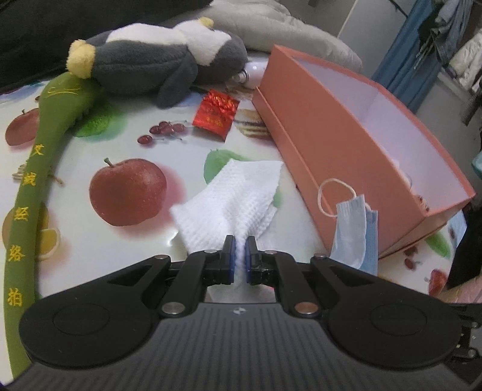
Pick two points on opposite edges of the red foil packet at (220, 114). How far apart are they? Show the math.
Physical size ≈ 5.6 cm
Edges: (199, 105), (233, 120)
Size in pixels = √((233 − 199)² + (120 − 105)²) = 37 px
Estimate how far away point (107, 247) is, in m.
0.17
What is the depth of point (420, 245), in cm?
28.2
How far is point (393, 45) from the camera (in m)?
1.54
